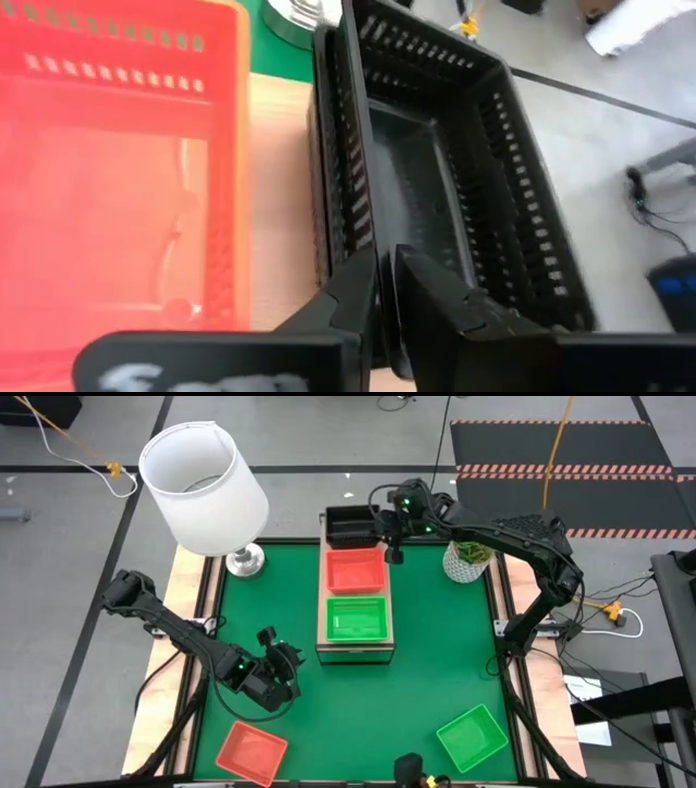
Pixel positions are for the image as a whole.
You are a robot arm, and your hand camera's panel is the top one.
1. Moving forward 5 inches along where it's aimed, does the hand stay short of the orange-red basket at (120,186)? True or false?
False
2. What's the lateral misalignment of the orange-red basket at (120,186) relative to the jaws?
Left by 121 millimeters
